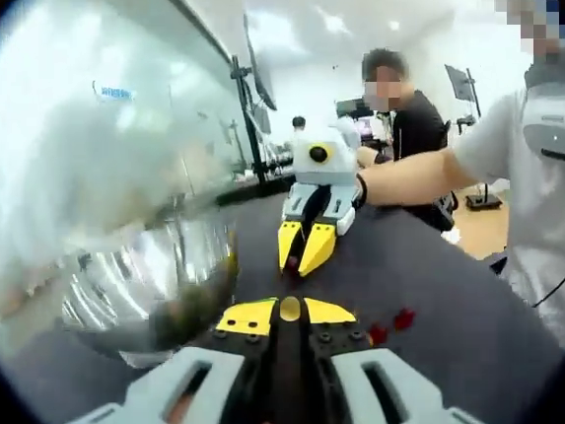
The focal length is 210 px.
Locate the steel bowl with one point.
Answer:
(147,290)

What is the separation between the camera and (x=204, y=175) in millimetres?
1311

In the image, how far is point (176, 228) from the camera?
0.859ft

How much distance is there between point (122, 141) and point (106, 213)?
10.71 inches

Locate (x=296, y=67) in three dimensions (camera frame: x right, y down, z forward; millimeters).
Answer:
(249, -2567, 3060)

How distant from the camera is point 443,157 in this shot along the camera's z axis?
299 mm

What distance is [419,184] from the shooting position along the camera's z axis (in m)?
0.315

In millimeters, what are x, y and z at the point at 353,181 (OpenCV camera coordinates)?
(91, -39, 256)

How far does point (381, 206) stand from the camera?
0.405 metres

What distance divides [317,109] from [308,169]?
352.0cm

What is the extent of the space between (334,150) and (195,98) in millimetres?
1380

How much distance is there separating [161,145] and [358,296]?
0.985 m

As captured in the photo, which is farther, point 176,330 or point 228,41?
point 228,41

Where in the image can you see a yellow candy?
(291, 309)

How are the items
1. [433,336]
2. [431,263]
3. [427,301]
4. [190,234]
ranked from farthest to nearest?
[190,234]
[431,263]
[427,301]
[433,336]

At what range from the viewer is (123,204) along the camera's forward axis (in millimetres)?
574

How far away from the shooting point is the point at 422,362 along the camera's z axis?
0.305 ft

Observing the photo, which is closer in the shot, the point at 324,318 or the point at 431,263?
the point at 324,318

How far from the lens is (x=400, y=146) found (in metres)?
0.732
